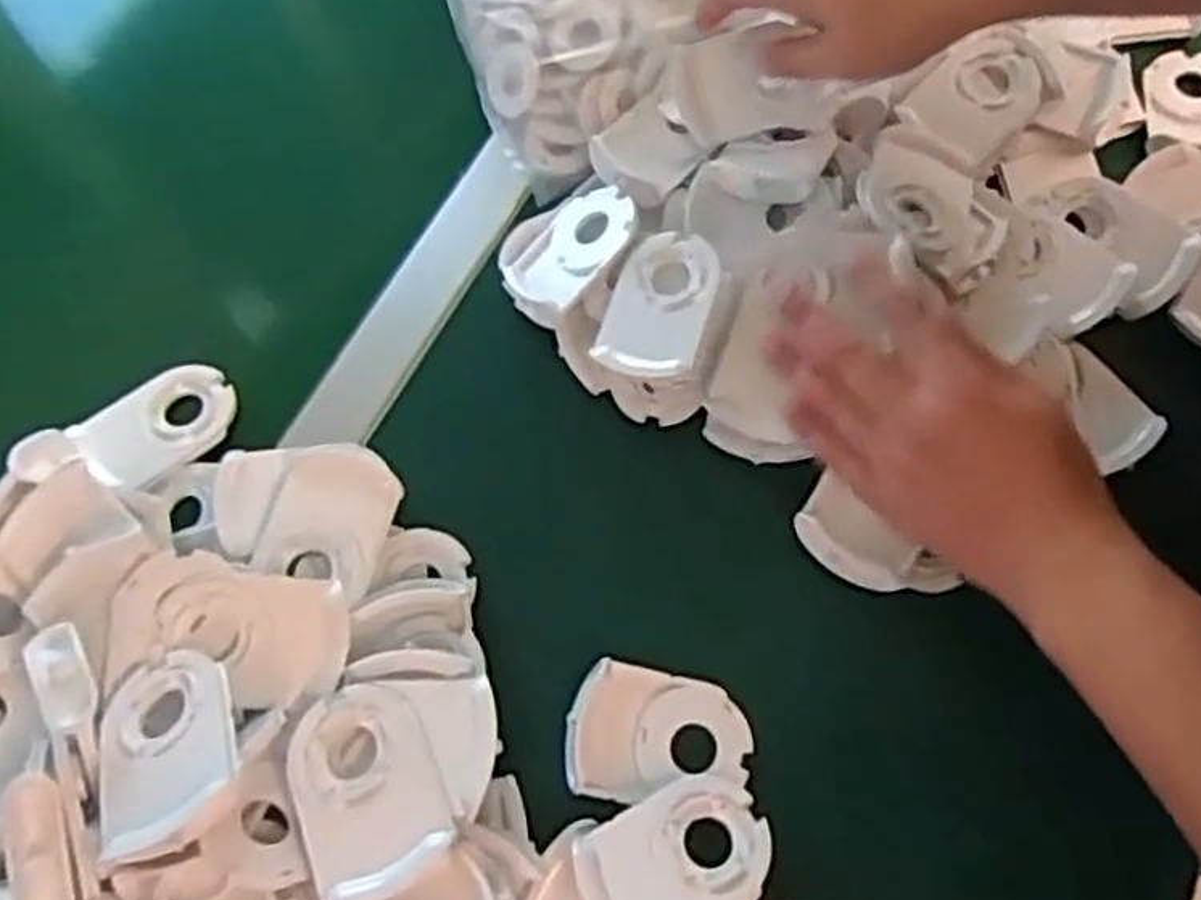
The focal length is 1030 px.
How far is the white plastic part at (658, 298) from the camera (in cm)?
54.6
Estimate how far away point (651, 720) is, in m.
0.479
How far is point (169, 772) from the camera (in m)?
0.424
